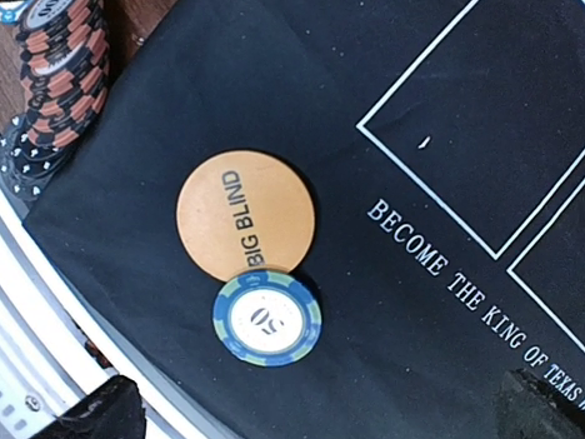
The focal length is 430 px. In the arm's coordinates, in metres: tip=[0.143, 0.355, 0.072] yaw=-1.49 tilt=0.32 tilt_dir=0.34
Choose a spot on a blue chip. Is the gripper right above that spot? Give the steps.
Blue chip: pixel (266, 317)
Where the gripper would land: (332, 312)
Error right in the picture ≈ -0.023 m
Error up in the picture ≈ -0.001 m
Picture right, in the arm's axes = (cos(yaw), sin(yaw)) = (cos(-1.49), sin(-1.49)) = (0.081, -0.997)
Picture up, in the arm's axes = (-sin(yaw), cos(yaw)) = (0.997, 0.081)
Move = error right × picture right + error up × picture up = -0.023 × (0.081, -0.997) + (-0.001) × (0.997, 0.081) = (-0.003, 0.023) m
Goal = tip + move = (0.143, 0.355) + (-0.003, 0.023) = (0.140, 0.378) m
Distance to move = √((-0.003)² + 0.023²) = 0.023 m
Lined up (within 0.02 m)? 0.023 ≥ 0.02, so no
